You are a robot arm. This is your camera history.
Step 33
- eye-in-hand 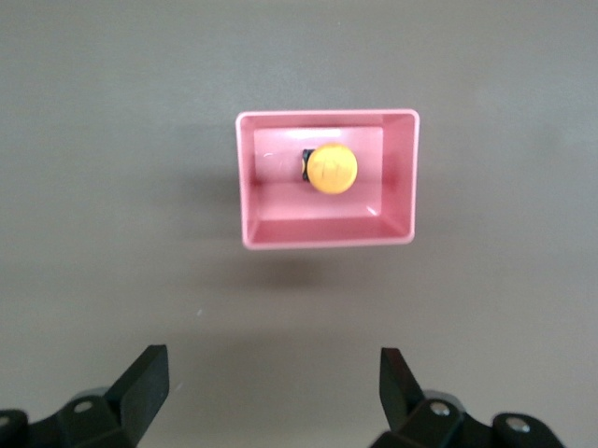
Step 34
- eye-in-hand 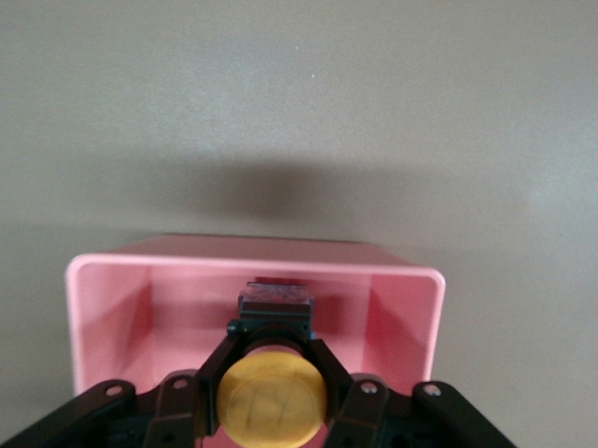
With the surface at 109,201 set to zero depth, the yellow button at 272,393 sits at -75 mm.
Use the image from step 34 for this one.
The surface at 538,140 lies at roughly 214 mm from the camera.
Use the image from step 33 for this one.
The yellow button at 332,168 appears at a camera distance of 275 mm.
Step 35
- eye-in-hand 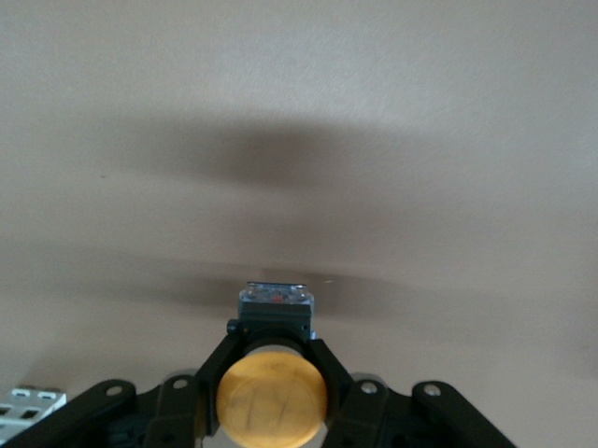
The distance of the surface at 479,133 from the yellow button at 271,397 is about 175 mm.
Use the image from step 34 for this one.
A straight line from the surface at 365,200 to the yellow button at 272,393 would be 123 mm long.
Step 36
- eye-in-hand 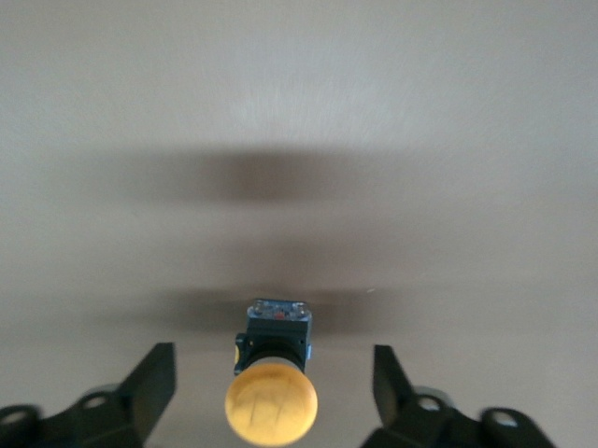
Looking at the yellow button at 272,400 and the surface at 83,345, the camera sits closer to the yellow button at 272,400.
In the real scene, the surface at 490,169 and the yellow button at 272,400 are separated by 172 mm, point to point.
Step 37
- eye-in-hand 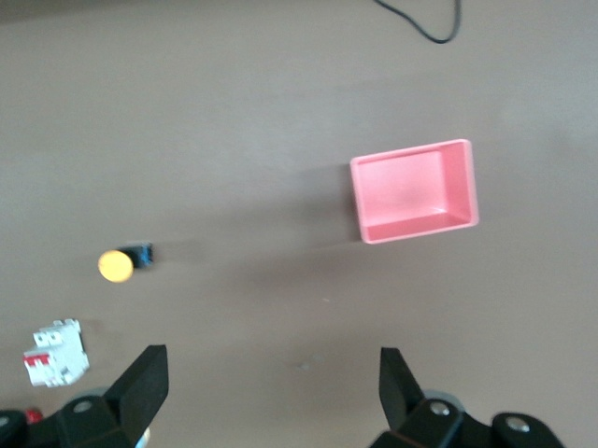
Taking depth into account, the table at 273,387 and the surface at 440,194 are 383 mm apart.
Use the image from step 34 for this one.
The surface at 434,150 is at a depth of 209 mm.
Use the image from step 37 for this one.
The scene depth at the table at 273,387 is 553 mm.
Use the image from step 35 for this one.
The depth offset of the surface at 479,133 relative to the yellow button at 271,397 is 82 mm.
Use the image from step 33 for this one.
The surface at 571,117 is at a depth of 368 mm.
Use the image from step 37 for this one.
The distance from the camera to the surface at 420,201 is 517 mm.
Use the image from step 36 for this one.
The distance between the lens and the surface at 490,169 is 210 mm.
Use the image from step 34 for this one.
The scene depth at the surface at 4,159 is 186 mm.
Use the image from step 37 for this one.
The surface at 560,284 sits 541 mm from the camera.
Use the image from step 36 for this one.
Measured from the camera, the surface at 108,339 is 227 mm away.
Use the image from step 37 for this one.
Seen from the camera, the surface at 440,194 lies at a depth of 517 mm.
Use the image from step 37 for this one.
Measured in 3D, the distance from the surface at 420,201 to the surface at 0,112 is 590 mm.
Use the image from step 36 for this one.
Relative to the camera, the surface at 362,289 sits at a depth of 223 mm.
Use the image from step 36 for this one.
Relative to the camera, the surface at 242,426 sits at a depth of 147 mm.
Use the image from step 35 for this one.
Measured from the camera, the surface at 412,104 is 197 mm away.
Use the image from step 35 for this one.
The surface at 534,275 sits 224 mm from the camera.
